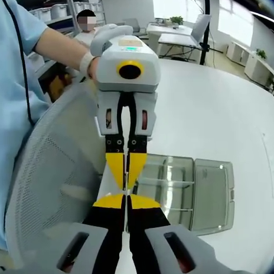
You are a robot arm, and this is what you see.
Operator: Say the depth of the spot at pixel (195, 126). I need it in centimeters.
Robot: 34.3 centimeters
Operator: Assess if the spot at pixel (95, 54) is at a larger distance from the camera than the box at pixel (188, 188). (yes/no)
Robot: no
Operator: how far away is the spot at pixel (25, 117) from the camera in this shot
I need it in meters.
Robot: 0.154 meters
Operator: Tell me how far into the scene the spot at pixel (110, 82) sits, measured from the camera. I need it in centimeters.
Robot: 13.4 centimeters
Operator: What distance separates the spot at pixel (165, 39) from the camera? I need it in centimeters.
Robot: 61.2 centimeters
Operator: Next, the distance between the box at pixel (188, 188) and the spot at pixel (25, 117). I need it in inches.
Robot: 13.7 inches
